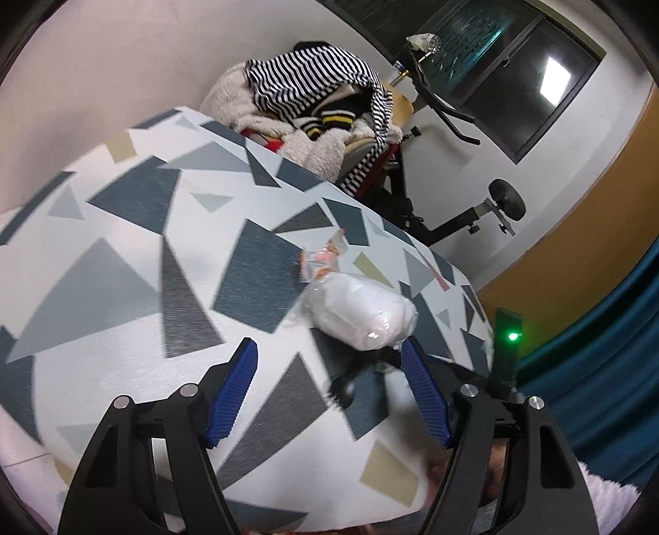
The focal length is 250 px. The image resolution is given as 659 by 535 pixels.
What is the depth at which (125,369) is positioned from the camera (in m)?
0.133

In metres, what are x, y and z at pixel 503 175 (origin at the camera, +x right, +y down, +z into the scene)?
(0.915, -0.513, 1.011)

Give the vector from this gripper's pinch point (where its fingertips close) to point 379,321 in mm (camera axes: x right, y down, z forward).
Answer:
(47, 9, 94)

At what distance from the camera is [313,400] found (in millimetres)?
213

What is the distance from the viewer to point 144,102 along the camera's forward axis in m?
0.563

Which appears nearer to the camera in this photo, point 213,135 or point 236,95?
point 213,135

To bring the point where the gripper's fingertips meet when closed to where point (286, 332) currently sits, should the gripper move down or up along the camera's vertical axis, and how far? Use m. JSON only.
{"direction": "down", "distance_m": 0.024}

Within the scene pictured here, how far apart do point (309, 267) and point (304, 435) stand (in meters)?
0.177

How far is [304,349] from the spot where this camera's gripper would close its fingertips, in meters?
0.123

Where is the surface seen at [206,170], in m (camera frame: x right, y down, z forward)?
(-0.182, -0.155, 0.326)

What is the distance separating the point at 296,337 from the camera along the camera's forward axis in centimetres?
24.8

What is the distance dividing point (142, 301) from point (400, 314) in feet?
0.790

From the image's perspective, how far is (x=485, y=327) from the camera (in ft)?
1.897

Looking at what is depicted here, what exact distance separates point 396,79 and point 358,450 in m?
1.720

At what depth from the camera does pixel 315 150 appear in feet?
2.052

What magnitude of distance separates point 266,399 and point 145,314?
0.408 ft

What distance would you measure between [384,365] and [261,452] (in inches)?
7.16

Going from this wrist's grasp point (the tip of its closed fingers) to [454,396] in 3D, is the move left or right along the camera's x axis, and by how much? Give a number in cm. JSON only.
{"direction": "right", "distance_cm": 4.2}

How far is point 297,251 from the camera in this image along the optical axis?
0.333m

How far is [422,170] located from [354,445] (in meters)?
1.405

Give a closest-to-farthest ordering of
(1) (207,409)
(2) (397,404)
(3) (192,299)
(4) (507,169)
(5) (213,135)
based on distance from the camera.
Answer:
1. (1) (207,409)
2. (3) (192,299)
3. (2) (397,404)
4. (5) (213,135)
5. (4) (507,169)

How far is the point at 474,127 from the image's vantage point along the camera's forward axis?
3.393 feet

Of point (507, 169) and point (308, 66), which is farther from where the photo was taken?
point (507, 169)

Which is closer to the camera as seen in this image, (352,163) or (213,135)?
(213,135)

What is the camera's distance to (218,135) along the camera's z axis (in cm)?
41.0

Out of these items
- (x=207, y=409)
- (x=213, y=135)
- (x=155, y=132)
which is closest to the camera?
(x=207, y=409)

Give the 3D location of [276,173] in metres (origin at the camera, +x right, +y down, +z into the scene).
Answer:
(-0.097, -0.189, 0.442)
